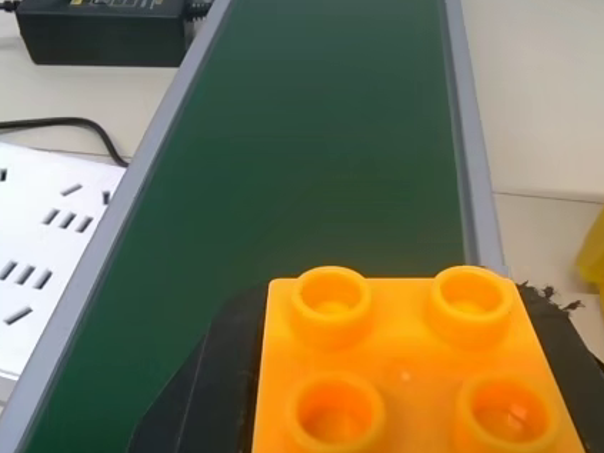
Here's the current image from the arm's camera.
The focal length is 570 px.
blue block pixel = not visible
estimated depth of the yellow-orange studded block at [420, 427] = 6.2 centimetres
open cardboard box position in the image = can't see any open cardboard box
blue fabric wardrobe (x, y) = no blue fabric wardrobe in this image
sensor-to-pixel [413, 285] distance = 7.7 centimetres
